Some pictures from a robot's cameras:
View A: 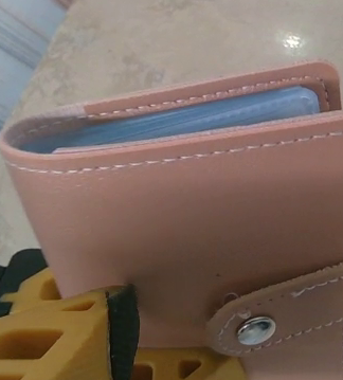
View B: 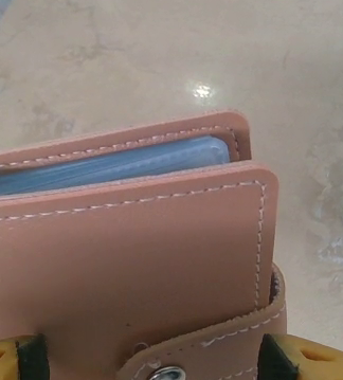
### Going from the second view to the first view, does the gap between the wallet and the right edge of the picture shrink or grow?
Shrink.

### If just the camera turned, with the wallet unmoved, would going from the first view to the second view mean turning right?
Yes.

